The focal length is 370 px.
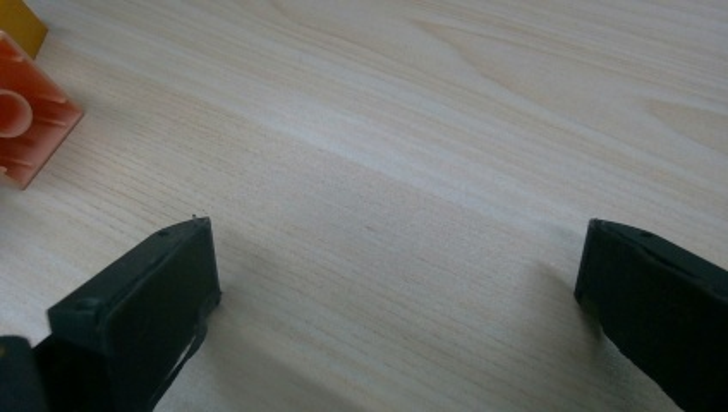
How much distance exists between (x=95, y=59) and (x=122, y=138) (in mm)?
42

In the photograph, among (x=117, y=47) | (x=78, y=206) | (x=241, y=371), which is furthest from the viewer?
(x=117, y=47)

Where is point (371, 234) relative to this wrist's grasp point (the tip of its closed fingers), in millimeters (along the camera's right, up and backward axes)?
(-6, 0, 7)

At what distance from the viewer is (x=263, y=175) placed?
0.375 ft

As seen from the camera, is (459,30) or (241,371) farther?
(459,30)

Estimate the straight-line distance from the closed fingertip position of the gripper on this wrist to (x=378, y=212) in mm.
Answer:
9

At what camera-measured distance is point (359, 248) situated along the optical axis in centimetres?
10.4

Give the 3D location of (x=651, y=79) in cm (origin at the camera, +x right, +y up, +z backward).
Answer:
(10.3, 4.6, -13.2)

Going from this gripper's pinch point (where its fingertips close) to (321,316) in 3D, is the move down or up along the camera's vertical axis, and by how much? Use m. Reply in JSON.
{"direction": "down", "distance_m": 0.020}

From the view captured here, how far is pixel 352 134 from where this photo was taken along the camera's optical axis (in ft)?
0.399

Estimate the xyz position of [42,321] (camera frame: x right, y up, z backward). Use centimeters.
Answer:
(-8.2, -2.9, -9.4)

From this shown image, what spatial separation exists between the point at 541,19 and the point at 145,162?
0.155 meters

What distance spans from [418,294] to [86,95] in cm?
13.1

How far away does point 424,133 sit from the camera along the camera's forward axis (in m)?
0.122

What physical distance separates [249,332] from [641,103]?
145 millimetres

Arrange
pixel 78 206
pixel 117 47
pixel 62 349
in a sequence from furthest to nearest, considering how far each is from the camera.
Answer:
pixel 117 47, pixel 78 206, pixel 62 349

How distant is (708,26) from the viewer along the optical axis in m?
0.144

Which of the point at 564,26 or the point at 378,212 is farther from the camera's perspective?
the point at 564,26

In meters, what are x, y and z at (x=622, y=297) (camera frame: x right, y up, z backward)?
(0.051, -0.018, -0.072)

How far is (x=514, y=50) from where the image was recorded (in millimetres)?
139

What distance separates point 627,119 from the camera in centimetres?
12.4

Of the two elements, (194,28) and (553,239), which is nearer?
(553,239)

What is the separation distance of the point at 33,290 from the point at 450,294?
110 millimetres

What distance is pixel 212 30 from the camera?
0.475 ft

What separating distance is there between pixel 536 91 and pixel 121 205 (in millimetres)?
140

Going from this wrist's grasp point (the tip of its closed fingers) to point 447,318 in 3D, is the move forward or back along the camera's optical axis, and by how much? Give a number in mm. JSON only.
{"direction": "back", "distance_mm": 17}

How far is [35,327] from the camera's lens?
0.307ft
